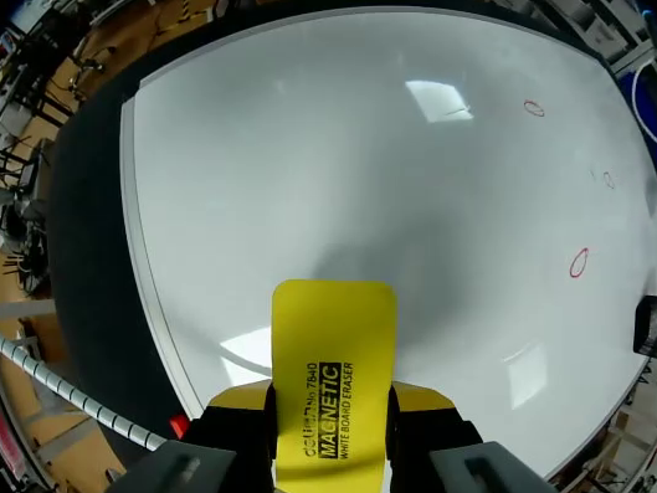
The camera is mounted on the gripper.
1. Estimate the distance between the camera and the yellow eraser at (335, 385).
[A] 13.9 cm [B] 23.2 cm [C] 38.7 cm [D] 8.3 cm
[D]
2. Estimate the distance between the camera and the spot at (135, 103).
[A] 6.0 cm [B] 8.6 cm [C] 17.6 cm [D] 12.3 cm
[C]
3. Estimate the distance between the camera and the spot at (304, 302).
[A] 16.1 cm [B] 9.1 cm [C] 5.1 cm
[B]
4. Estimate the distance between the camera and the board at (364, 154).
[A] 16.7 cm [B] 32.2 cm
[A]
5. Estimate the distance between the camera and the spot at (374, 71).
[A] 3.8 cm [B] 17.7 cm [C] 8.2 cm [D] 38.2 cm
[B]
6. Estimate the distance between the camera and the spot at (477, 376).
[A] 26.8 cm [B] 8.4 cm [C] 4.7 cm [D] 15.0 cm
[D]
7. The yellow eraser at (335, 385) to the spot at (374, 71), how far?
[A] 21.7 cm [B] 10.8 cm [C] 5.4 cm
[A]
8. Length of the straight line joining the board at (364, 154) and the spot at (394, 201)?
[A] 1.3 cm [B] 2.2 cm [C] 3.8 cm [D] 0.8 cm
[C]
